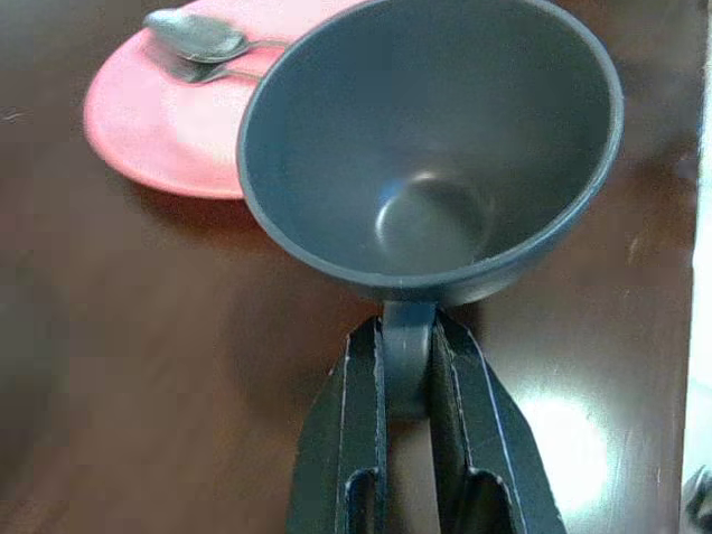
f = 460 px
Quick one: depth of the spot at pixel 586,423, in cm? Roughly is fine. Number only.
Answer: 15
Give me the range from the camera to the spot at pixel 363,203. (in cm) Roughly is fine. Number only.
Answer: 16
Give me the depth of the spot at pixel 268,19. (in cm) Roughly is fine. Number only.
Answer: 30
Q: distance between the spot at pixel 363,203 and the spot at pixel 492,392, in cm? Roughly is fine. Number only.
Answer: 9
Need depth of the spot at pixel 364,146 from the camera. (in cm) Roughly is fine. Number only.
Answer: 15
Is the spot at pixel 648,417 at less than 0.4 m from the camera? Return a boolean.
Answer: true
